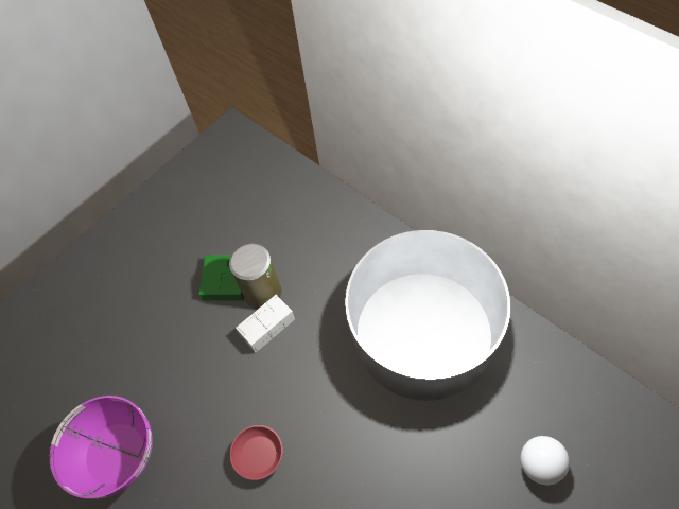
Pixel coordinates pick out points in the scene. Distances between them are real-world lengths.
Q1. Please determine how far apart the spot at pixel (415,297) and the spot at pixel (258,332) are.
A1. 27.1 centimetres

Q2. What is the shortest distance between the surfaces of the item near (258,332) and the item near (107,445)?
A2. 19.1 centimetres

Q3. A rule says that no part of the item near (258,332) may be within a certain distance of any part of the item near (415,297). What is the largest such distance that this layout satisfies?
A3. 10.1 centimetres

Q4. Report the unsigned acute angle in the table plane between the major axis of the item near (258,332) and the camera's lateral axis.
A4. 42°

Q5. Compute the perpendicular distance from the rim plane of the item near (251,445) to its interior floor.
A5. 1.8 centimetres

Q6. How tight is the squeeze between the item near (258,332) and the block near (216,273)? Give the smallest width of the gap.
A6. 4.8 centimetres

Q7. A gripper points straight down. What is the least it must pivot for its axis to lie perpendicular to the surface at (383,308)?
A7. 0°

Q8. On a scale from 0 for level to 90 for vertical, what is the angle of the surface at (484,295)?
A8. 85°

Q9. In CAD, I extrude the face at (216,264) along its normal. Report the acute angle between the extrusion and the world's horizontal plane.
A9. 90°

